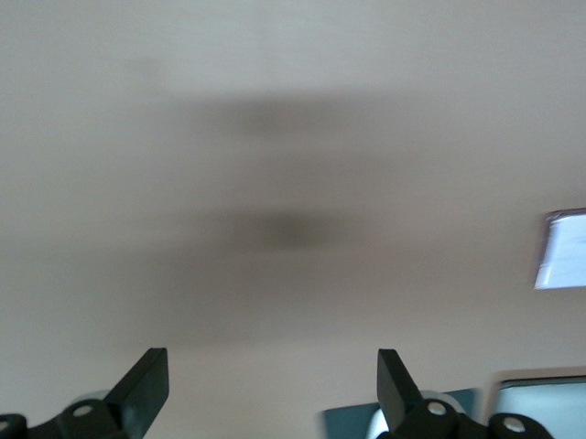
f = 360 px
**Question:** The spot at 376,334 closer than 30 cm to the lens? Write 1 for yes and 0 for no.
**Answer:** 0

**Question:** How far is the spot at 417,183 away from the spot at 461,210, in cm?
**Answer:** 5.7 cm

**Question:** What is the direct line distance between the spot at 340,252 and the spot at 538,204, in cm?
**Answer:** 20.2 cm

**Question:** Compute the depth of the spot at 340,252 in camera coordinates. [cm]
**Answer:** 35.9 cm

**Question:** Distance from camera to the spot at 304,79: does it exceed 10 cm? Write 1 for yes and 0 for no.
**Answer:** 1

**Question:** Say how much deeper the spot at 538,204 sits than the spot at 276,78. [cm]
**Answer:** 6.0 cm

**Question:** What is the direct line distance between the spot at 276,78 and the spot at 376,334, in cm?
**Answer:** 29.3 cm

